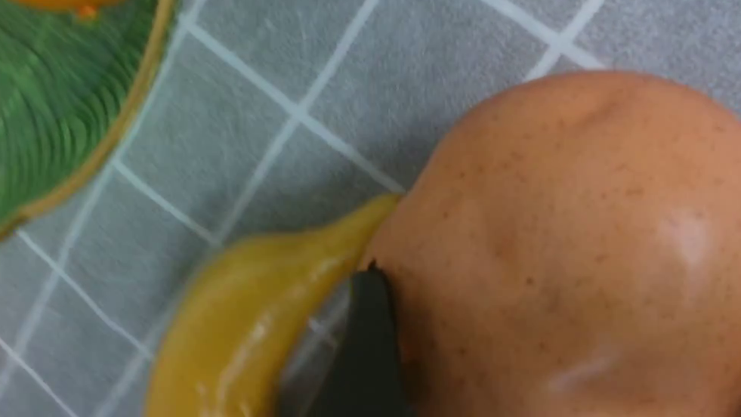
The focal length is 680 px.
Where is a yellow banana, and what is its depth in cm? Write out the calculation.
Pixel: (263, 287)
Edges: (205, 268), (304, 326)
Size in pixels = √((304 − 205)² + (326 − 268)²) = 115 px
Actual size ≈ 2.8 cm
Depth = focal length × actual size / size in pixels = 680 × 2.8 / 115 = 16.6 cm
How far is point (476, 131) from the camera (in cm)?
11.3
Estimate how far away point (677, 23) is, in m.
0.13
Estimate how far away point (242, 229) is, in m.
0.19
